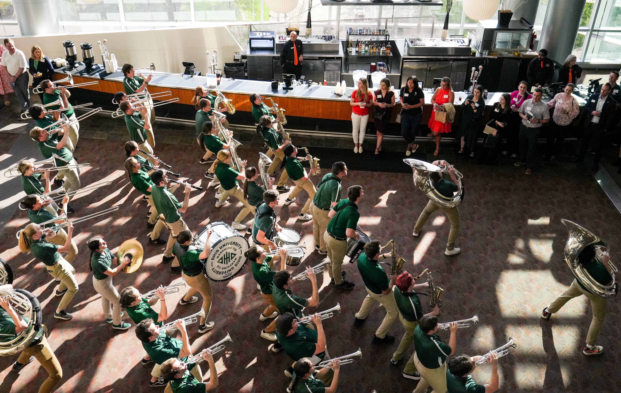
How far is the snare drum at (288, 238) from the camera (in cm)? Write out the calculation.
Edges: (273, 238), (300, 234)
True size: about 32.8 cm
Apparent size = sqrt((300 - 273)^2 + (238 - 234)^2) = 27 px
Focal length: about 500 px
Depth = focal length * true size / apparent size = 500 * 32.8 / 27 = 607.4 cm
